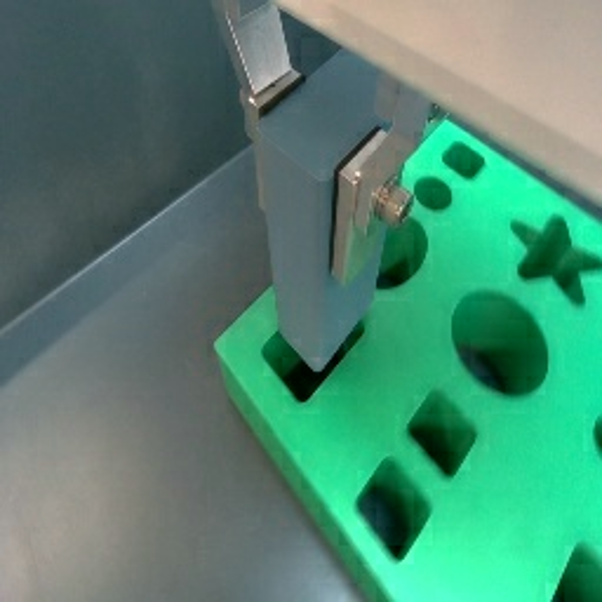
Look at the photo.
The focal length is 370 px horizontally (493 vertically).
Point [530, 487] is 4.9 centimetres above the tabletop.
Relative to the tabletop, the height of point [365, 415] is 4.9 centimetres.
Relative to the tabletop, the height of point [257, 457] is 0.0 centimetres.
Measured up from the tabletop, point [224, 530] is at 0.0 centimetres.
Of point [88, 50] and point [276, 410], point [276, 410] is lower.
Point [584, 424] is 4.9 centimetres above the tabletop.
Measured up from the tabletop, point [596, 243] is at 5.0 centimetres.
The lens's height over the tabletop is 22.6 centimetres.
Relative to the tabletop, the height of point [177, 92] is 6.0 centimetres.
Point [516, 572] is 4.9 centimetres above the tabletop.
